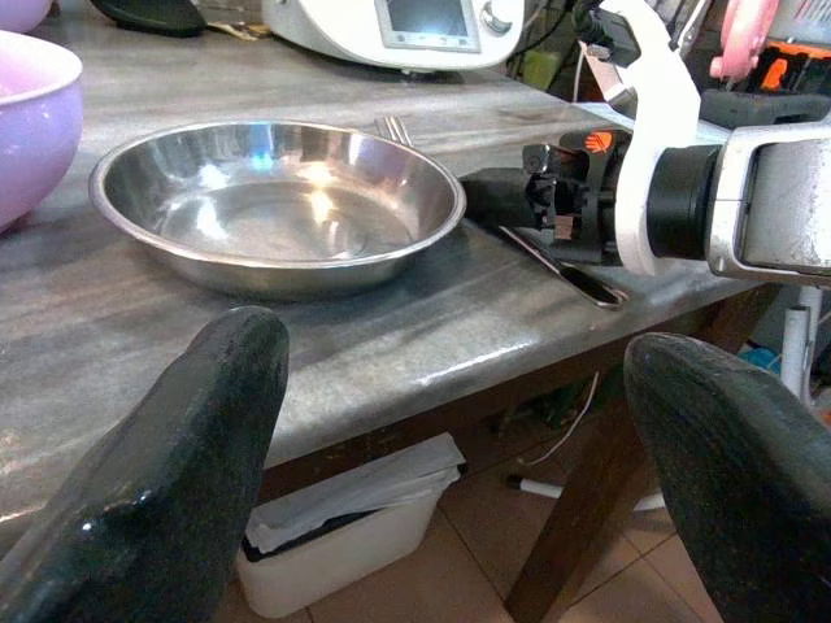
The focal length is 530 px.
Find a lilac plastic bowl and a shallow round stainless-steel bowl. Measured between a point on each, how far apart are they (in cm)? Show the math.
Lilac plastic bowl: at (42, 110), depth ≈ 18.5 cm
Shallow round stainless-steel bowl: at (261, 208), depth ≈ 26.8 cm
Offset across the image ≈ 5.6 cm
Depth offset = 26.8 - 18.5 = 8.3 cm
Distance = sqrt(offset across the image^2 + depth offset^2) = sqrt(5.6^2 + 8.3^2) = 10.0 cm
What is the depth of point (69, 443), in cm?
15.2
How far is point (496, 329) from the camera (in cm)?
22.3
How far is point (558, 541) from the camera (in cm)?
68.0
